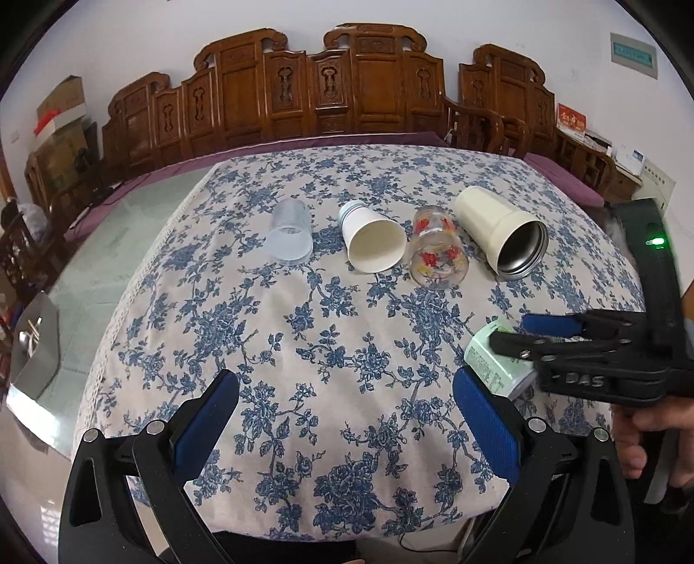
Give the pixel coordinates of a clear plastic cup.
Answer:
(289,237)

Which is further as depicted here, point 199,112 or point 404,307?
point 199,112

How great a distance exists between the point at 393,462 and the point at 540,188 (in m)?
0.724

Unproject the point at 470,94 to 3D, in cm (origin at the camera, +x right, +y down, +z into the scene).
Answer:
(67.7, -108.9, 102.9)

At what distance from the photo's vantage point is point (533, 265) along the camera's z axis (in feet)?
0.963

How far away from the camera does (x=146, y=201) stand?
1.800ft

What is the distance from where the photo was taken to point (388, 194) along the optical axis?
0.452 meters

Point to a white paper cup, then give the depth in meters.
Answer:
[373,243], 0.294 meters

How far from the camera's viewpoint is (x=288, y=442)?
0.188 meters

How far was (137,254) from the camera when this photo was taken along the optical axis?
14.82 inches

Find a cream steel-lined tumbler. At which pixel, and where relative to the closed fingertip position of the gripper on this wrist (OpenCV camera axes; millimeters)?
(503, 232), offset (178, -105, 128)

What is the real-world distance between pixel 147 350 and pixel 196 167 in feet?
3.725

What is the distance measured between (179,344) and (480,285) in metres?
0.359

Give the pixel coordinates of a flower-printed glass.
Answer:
[438,256]

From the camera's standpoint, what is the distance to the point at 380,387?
0.221 m

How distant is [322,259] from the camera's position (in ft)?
1.097

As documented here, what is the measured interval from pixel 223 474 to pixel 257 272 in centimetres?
23.5

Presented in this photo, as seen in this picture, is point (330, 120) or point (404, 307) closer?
point (404, 307)

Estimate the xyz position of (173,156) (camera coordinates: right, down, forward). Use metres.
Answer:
(-0.997, -0.796, 1.141)

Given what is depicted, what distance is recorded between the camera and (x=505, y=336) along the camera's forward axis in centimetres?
16.7

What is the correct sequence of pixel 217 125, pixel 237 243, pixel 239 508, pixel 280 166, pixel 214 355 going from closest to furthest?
pixel 239 508 → pixel 214 355 → pixel 237 243 → pixel 280 166 → pixel 217 125
